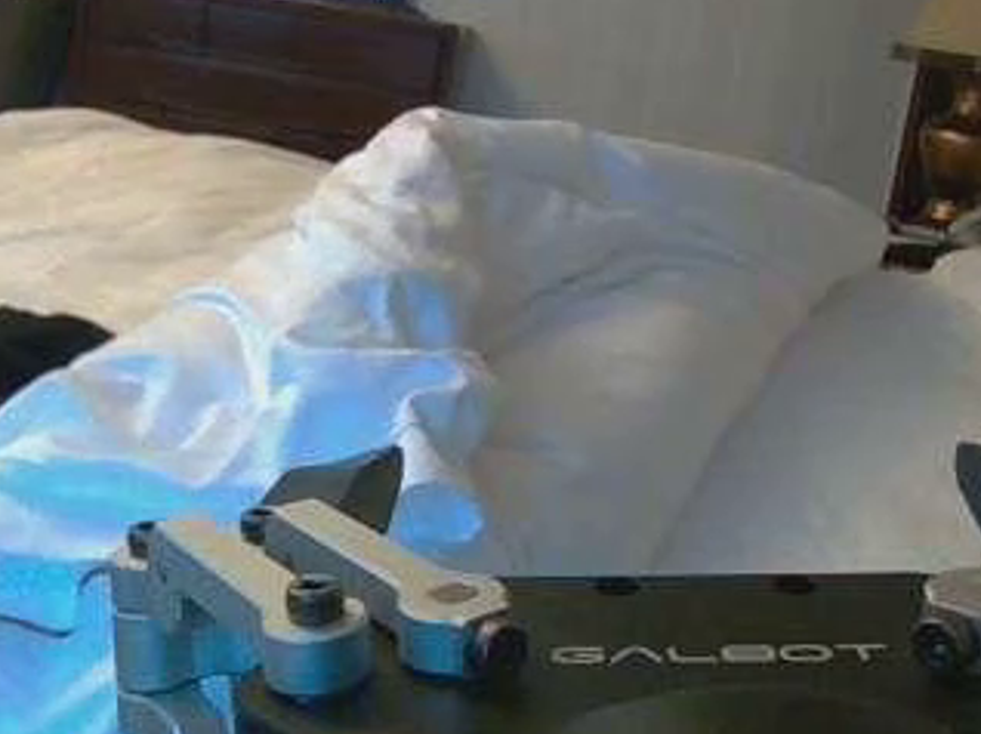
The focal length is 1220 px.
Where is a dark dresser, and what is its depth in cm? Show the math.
Location: (202, 53)
Edges: (71, 35), (445, 96)
Size in pixels = sqrt((445 - 71)**2 + (96 - 35)**2) = 379 px
Physical size ~ 114.3 cm
Distance = focal length * physical size / size in pixels = 1220 * 114.3 / 379 = 367.9 cm
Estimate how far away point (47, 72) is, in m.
3.902
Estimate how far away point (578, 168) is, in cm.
115.3
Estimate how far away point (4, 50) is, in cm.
362.2
